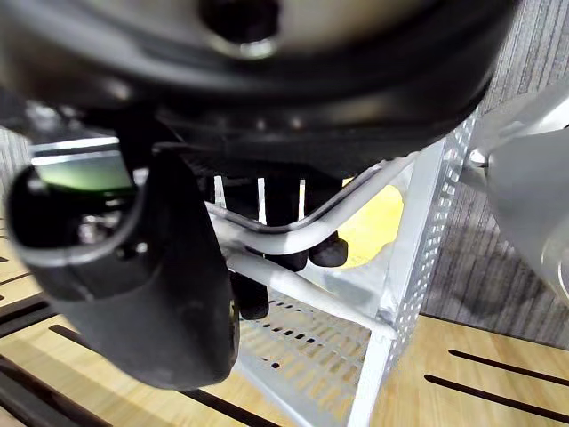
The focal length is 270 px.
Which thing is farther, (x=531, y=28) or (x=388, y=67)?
(x=531, y=28)

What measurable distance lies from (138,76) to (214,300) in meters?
0.05

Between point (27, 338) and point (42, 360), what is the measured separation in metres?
0.06

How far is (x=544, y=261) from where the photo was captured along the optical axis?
0.19m

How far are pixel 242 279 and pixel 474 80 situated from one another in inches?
3.57

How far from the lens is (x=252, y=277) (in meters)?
0.09

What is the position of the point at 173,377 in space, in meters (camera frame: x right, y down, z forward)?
(-0.028, 0.039, 0.064)

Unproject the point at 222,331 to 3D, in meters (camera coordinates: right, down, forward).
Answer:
(-0.017, 0.029, 0.068)

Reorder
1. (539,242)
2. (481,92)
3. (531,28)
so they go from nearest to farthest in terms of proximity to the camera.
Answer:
(481,92) < (539,242) < (531,28)

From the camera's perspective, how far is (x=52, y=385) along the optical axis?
0.952ft

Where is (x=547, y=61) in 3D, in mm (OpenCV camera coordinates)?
(515, -310, 522)

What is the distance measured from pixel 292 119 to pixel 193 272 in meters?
0.04

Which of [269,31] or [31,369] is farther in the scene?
[31,369]

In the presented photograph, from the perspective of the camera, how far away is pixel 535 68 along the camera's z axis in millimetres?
534

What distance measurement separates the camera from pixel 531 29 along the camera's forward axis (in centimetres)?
51.7

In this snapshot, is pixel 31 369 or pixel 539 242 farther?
pixel 31 369

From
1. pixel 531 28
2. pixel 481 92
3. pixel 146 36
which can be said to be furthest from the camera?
pixel 531 28

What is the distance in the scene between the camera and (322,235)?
8.9 cm

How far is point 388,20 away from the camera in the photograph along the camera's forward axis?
1.53 inches

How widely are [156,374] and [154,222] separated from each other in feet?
0.13

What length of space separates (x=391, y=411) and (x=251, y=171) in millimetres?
353

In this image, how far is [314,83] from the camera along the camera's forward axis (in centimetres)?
4.3

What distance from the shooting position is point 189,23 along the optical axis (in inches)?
1.43
